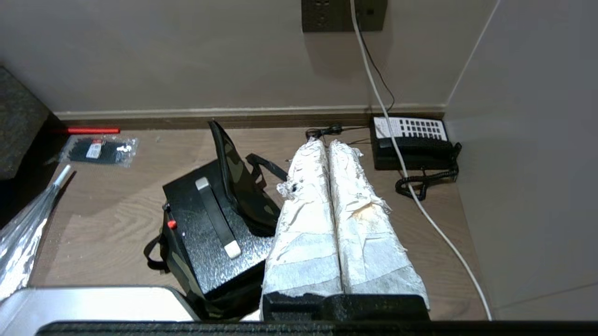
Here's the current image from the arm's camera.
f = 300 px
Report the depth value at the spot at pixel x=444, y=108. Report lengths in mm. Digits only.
861
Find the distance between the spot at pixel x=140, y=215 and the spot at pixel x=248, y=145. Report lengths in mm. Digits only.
348
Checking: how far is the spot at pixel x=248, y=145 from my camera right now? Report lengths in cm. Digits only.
90.1
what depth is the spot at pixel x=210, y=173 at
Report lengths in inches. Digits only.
26.3
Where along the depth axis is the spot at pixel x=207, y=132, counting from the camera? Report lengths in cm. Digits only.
93.2
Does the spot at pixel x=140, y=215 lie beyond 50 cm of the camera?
yes
